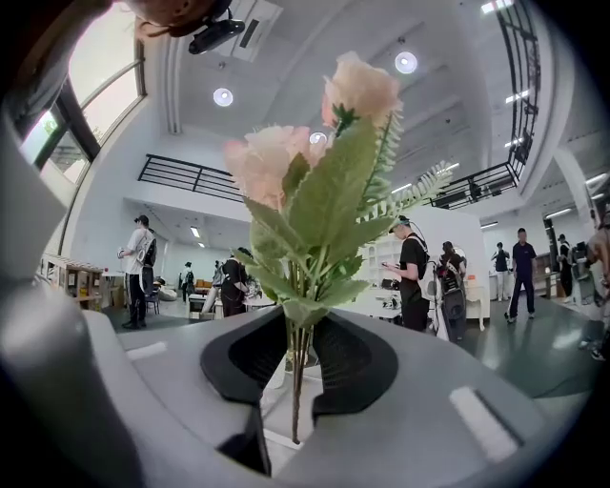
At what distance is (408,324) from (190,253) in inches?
287.78

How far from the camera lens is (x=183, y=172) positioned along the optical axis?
2830mm

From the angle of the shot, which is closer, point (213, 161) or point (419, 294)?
point (419, 294)

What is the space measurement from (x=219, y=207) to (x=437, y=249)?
4.796 meters

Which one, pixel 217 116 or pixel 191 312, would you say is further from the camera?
pixel 217 116

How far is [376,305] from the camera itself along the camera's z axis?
1310 millimetres

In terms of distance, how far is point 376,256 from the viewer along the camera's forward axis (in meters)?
3.377

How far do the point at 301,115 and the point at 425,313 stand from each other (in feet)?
17.983

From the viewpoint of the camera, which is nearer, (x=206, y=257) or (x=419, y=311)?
(x=419, y=311)

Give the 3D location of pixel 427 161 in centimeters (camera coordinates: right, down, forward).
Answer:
(503.9, -325.1, 442.5)

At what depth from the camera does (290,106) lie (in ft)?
11.228

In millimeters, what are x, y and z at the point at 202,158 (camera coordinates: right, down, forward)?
(-2811, -2256, 3170)

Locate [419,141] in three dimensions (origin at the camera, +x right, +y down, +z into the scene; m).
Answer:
(4.156, -3.584, 3.772)

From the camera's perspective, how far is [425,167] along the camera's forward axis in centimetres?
472.5

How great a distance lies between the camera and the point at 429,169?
4.727 meters

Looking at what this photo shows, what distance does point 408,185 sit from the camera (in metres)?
6.017

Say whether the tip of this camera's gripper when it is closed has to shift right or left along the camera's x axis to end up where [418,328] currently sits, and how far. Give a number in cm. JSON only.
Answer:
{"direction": "right", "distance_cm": 92.2}

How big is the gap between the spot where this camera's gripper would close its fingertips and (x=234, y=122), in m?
5.655

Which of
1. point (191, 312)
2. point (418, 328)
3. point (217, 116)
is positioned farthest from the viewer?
point (217, 116)

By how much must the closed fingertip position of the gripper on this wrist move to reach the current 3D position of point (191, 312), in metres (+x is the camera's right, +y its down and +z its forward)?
(-2.477, 1.514, 2.379)

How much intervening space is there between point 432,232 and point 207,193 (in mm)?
5209

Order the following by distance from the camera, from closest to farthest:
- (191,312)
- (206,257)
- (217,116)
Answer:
1. (191,312)
2. (217,116)
3. (206,257)

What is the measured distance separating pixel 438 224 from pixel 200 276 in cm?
816.6

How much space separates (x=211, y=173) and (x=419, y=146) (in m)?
7.027

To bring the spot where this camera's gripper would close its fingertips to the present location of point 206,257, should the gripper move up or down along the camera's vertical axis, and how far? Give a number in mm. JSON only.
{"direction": "down", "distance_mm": 716}

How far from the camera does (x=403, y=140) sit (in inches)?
156.38

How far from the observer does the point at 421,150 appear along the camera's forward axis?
403.9 centimetres
